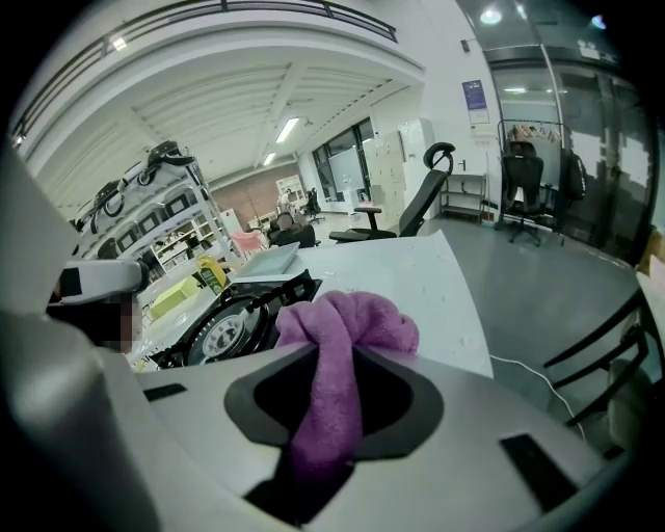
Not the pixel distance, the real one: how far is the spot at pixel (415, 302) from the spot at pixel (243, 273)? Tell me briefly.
512 millimetres
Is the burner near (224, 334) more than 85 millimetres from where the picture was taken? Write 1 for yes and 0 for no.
1
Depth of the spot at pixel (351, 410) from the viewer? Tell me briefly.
I'd estimate 75 millimetres.
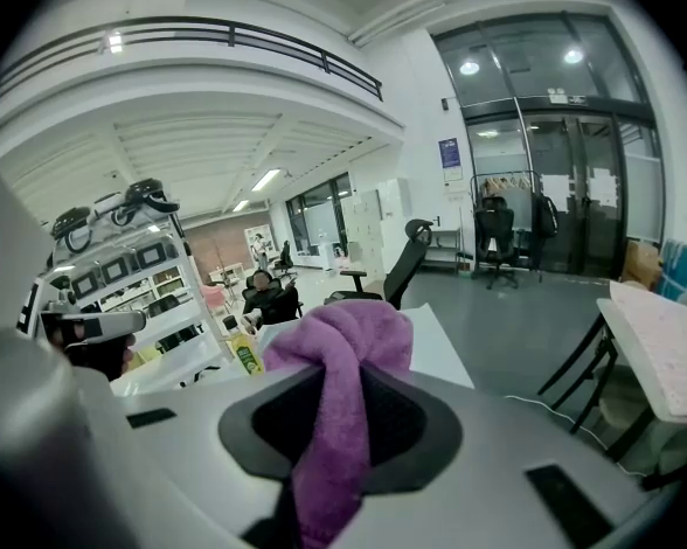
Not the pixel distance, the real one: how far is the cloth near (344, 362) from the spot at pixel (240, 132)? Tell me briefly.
2905 millimetres
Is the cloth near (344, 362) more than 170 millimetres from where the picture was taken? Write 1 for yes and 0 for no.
0
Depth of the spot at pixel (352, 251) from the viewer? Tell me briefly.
I'd estimate 3602 millimetres.
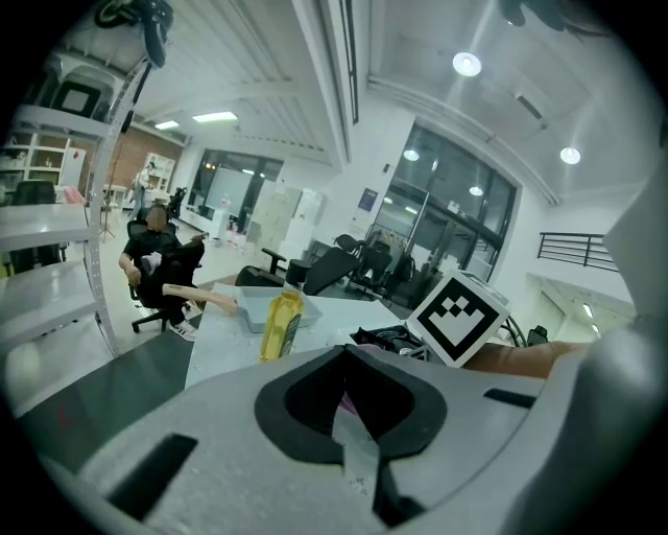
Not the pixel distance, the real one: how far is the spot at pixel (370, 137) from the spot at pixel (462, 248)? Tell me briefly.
3420 millimetres
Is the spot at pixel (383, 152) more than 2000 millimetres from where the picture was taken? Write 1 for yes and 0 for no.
1
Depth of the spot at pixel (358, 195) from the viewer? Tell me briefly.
I'd estimate 3148 millimetres.
